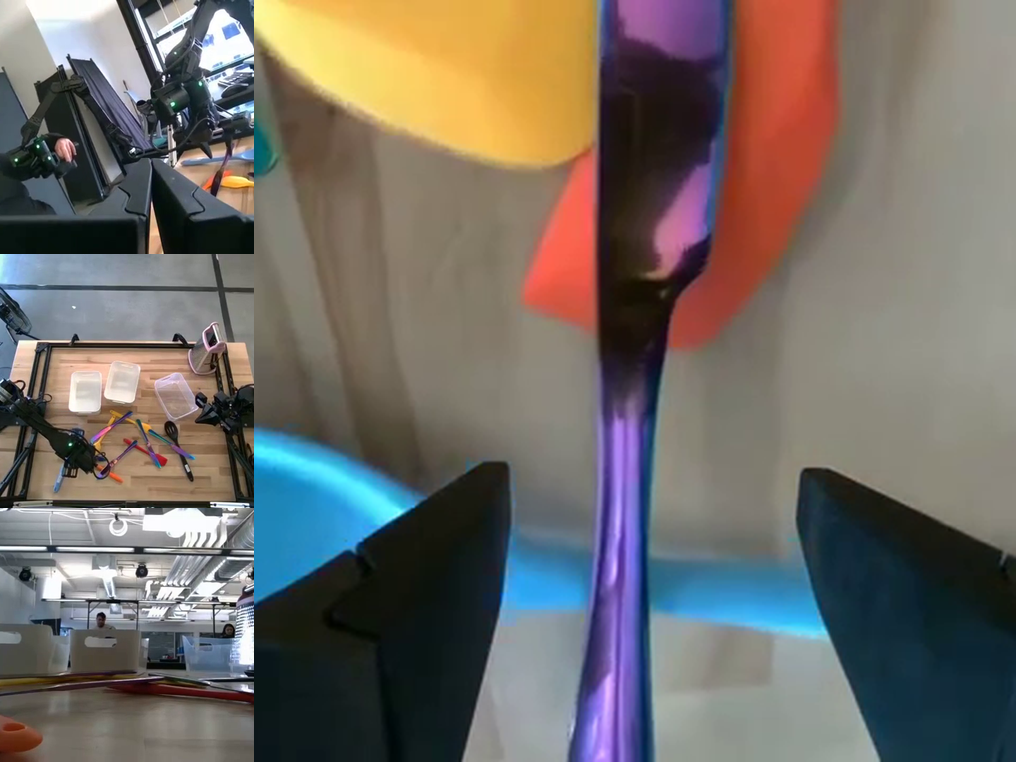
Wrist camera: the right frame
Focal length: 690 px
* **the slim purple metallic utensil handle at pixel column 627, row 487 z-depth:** 4.9 in
